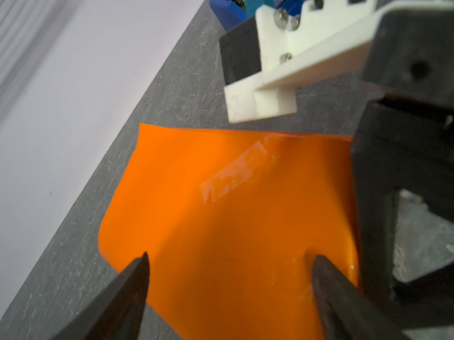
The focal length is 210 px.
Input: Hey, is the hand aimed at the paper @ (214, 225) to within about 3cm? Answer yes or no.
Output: Yes.
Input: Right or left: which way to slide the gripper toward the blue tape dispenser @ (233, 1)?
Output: For the blue tape dispenser @ (233, 1), it's right.
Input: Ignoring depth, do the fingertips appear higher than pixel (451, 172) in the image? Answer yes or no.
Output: No.
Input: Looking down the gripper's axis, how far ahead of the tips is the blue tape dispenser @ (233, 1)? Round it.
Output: Approx. 27cm.
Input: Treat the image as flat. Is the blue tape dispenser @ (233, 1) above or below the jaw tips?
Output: In the image, the blue tape dispenser @ (233, 1) is above the jaw tips.
